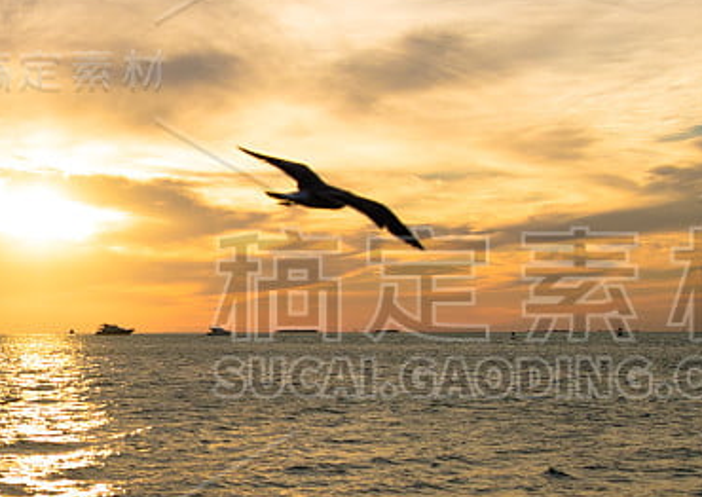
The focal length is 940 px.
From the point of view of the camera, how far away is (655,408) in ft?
227

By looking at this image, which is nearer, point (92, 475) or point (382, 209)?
point (382, 209)

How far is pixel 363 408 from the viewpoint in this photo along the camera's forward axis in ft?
244

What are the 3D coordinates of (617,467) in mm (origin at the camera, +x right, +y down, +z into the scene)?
(10958, 9068, 36975)

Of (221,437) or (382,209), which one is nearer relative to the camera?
(382,209)

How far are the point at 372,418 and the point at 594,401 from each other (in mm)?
22458

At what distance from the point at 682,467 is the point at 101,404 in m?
50.2

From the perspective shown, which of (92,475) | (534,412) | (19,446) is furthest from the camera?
(534,412)

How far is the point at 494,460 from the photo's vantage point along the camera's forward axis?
3993 centimetres

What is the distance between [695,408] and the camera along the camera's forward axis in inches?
2725

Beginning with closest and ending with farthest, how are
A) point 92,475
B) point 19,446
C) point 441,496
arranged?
1. point 441,496
2. point 92,475
3. point 19,446

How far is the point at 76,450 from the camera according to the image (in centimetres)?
4615

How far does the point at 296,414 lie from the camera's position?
69.3 meters

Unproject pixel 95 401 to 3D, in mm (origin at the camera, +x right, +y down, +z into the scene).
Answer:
(-20353, 12627, 79467)

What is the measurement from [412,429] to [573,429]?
31.6 ft

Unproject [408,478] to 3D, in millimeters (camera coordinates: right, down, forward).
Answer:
(2188, 8699, 34745)

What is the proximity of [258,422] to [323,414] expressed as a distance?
840 cm

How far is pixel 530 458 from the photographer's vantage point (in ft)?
133

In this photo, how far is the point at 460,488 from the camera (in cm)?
3210

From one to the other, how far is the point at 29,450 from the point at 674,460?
30.0 meters

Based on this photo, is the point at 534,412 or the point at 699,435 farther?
the point at 534,412

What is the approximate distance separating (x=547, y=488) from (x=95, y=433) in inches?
1188

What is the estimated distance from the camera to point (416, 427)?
56525 mm
